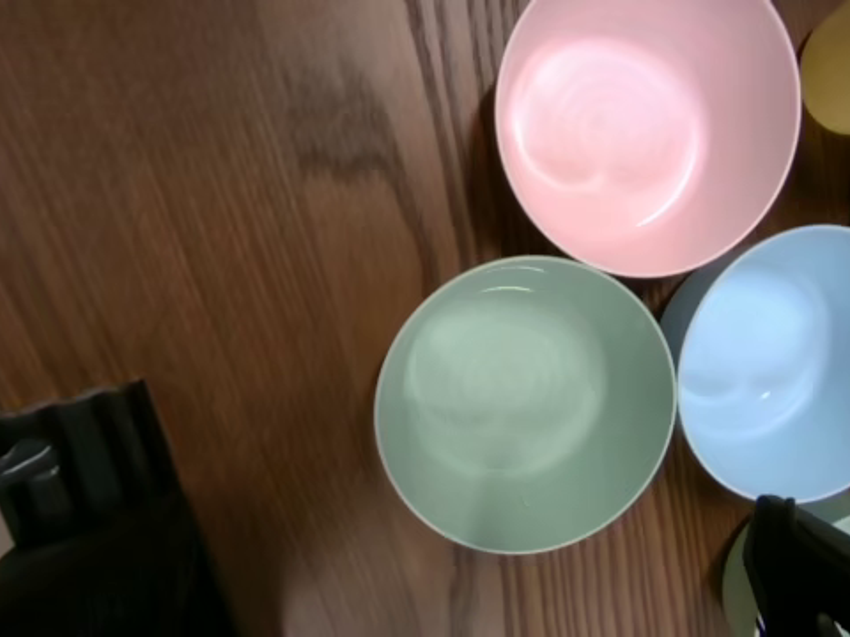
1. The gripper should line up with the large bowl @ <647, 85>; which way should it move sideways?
Right.
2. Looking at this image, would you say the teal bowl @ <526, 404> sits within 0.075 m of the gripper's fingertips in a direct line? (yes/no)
No.
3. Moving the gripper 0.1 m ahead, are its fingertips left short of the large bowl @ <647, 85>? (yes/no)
Yes.
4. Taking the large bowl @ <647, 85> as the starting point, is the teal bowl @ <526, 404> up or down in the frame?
Down.
